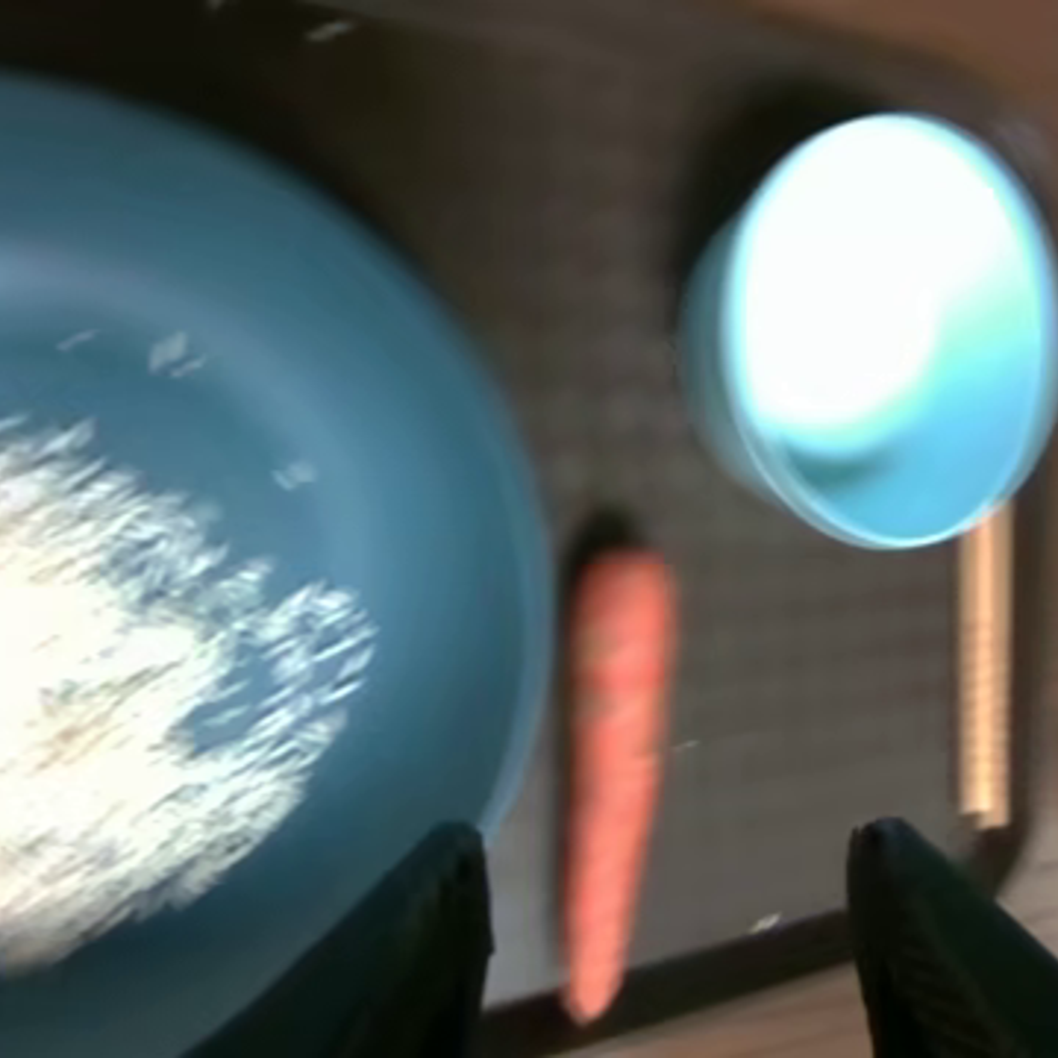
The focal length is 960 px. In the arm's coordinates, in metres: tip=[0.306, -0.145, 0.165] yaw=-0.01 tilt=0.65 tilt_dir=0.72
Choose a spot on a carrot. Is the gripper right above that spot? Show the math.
Carrot: pixel (621, 618)
Spot straight below the gripper: (338, 635)
Gap right in the image ≈ 0.069 m
Gap up in the image ≈ 0.003 m
Image right, in the arm's axes = (cos(yaw), sin(yaw)) = (cos(-0.01), sin(-0.01)) = (1.000, -0.010)
Image up, in the arm's axes = (-sin(yaw), cos(yaw)) = (0.010, 1.000)
Move = gap right · image right + gap up · image up = 0.069 · (1.000, -0.010) + 0.003 · (0.010, 1.000) = (0.069, 0.002) m
Goal = tip + move = (0.306, -0.145) + (0.069, 0.002) = (0.375, -0.143) m
Length of the move = √(0.069² + 0.002²) = 0.069 m
Lined up (within 0.02 m)? 0.069 ≥ 0.02, so no
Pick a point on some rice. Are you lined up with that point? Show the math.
Rice: pixel (33, 700)
Spot straight below the gripper: (338, 635)
Gap right in the image ≈ -0.065 m
Gap up in the image ≈ -0.011 m
Image right, in the arm's axes = (cos(yaw), sin(yaw)) = (cos(-0.01), sin(-0.01)) = (1.000, -0.010)
Image up, in the arm's axes = (-sin(yaw), cos(yaw)) = (0.010, 1.000)
Move = gap right · image right + gap up · image up = -0.065 · (1.000, -0.010) + (-0.011) · (0.010, 1.000) = (-0.065, -0.010) m
Goal = tip + move = (0.306, -0.145) + (-0.065, -0.010) = (0.241, -0.155) m
Length of the move = √((-0.065)² + (-0.010)²) = 0.066 m
Lined up (within 0.02 m)? 0.066 ≥ 0.02, so no
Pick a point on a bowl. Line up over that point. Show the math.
Bowl: pixel (877, 283)
Spot straight below the gripper: (338, 635)
Gap right in the image ≈ 0.165 m
Gap up in the image ≈ 0.105 m
Image right, in the arm's axes = (cos(yaw), sin(yaw)) = (cos(-0.01), sin(-0.01)) = (1.000, -0.010)
Image up, in the arm's axes = (-sin(yaw), cos(yaw)) = (0.010, 1.000)
Move = gap right · image right + gap up · image up = 0.165 · (1.000, -0.010) + 0.105 · (0.010, 1.000) = (0.166, 0.103) m
Goal = tip + move = (0.306, -0.145) + (0.166, 0.103) = (0.472, -0.042) m
Length of the move = √(0.166² + 0.103²) = 0.195 m
Lined up before moving (within 0.02 m)? 0.195 ≥ 0.02, so no
